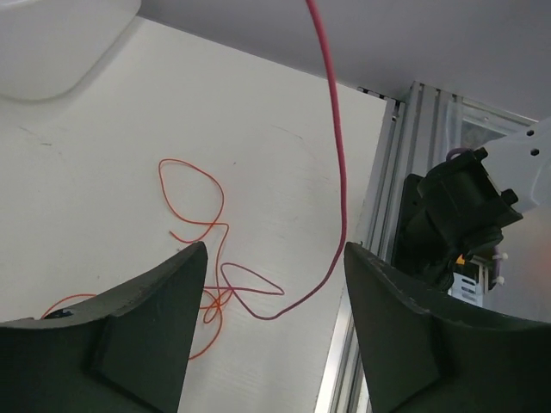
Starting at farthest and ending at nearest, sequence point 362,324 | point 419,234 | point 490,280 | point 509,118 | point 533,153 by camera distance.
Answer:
point 509,118 > point 490,280 > point 419,234 > point 533,153 > point 362,324

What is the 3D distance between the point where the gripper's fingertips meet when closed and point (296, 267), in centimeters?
25.4

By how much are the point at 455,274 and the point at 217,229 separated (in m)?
0.30

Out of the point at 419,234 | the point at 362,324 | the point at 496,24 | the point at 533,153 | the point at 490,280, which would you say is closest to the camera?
the point at 362,324

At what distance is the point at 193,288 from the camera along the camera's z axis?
0.416 feet

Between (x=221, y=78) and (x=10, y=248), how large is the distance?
14.20 inches

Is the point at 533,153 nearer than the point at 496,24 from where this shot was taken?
Yes

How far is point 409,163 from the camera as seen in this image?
0.50 meters

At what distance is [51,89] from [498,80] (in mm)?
668

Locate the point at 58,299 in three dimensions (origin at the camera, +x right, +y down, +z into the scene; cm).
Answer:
(-22.5, 9.1, 34.4)

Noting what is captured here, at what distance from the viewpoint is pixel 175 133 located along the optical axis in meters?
0.47

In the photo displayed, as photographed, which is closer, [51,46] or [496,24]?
[51,46]

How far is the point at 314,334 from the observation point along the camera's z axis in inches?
14.36

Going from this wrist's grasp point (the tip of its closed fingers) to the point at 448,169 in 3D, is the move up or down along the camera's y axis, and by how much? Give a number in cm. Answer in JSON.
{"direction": "up", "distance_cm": 5.8}

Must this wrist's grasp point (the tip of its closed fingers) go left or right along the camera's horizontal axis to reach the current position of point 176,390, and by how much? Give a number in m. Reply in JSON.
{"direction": "left", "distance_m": 0.031}

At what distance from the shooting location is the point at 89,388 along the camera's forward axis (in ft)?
0.20

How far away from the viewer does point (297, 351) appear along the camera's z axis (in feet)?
1.16

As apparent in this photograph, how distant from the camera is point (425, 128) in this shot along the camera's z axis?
542 mm

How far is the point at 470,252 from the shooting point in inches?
12.70

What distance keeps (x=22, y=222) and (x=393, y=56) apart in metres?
0.58

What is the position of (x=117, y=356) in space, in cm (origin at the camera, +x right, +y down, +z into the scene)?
(-3.3, 3.0, 6.9)

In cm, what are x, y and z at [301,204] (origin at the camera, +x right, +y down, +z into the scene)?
(3.2, -1.0, 44.0)

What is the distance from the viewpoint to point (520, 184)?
286 mm

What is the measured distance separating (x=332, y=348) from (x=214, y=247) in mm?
172

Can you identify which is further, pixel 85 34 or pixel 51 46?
pixel 85 34

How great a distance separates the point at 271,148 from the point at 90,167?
0.23m

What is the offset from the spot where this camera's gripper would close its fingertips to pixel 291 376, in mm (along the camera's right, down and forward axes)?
(16, 150, 192)
